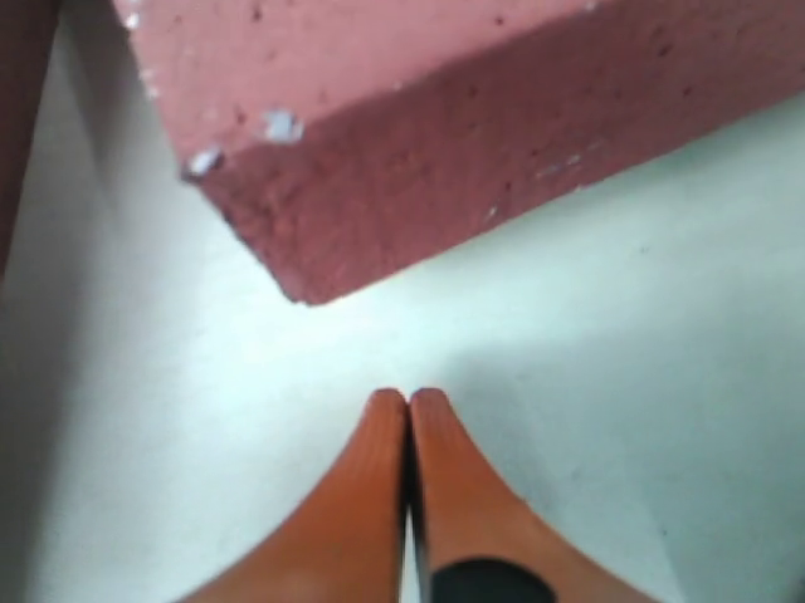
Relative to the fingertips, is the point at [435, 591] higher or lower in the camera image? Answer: Lower
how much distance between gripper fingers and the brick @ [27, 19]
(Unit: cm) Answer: About 12 cm
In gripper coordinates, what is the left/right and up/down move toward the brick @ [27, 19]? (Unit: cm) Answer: Left: 8 cm and up: 8 cm
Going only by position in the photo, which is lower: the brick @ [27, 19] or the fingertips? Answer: The fingertips
